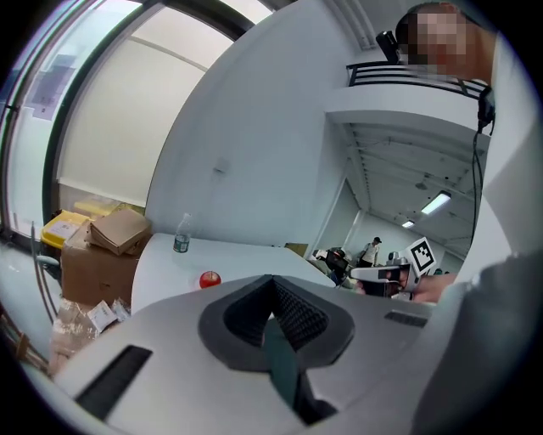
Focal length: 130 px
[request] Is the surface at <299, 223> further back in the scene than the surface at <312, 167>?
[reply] Yep
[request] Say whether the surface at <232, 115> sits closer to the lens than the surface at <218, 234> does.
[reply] Yep
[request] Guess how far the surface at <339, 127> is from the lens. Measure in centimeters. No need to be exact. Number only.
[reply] 139
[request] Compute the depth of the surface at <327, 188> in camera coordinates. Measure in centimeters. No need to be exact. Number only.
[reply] 185
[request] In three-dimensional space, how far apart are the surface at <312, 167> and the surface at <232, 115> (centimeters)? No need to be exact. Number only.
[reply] 103
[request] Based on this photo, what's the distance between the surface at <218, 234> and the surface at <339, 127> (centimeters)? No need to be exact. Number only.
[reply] 194
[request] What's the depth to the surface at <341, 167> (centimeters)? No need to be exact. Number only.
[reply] 195
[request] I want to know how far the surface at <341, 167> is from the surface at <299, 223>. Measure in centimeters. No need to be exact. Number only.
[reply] 129
